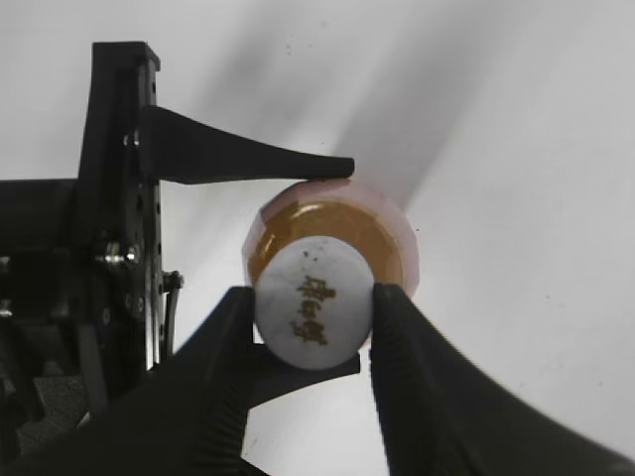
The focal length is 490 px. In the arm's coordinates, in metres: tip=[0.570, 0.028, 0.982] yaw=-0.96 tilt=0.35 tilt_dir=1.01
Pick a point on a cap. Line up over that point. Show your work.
Cap: at (315, 302)
Where the gripper would land: (315, 321)
Offset right in the picture ≈ 0.000 m
Offset up in the picture ≈ 0.006 m
Picture right, in the arm's axes = (cos(yaw), sin(yaw)) = (cos(-0.96), sin(-0.96)) = (0.574, -0.819)
Picture up, in the arm's axes = (-sin(yaw), cos(yaw)) = (0.819, 0.574)
Move = offset right * picture right + offset up * picture up = 0.000 * (0.574, -0.819) + 0.006 * (0.819, 0.574) = (0.005, 0.003) m
Goal = tip + move = (0.570, 0.028) + (0.005, 0.003) = (0.575, 0.031) m
Distance to move = sqrt(0.005^2 + 0.003^2) = 0.006 m
Lined up before moving (within 0.02 m)? 0.006 < 0.02, so yes
